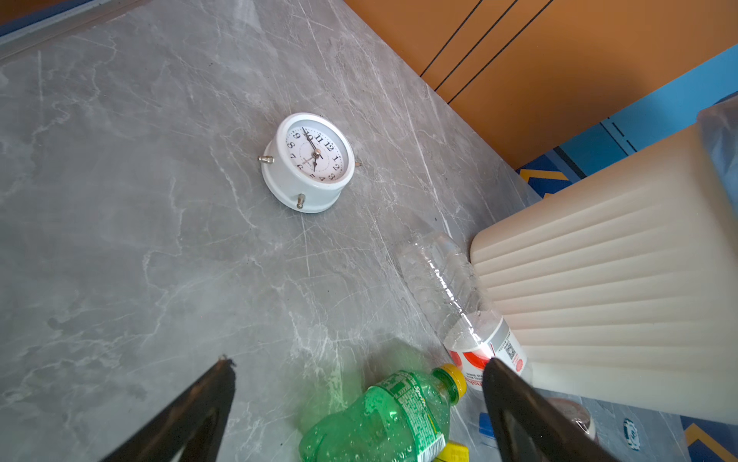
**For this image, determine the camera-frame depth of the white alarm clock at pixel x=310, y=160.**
0.252 m or so.

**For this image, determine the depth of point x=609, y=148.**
0.461 m or so.

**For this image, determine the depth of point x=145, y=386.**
0.173 m or so.

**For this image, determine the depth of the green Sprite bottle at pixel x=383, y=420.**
0.191 m or so.

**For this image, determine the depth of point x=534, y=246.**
0.288 m or so.

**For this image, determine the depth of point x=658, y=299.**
0.201 m or so.

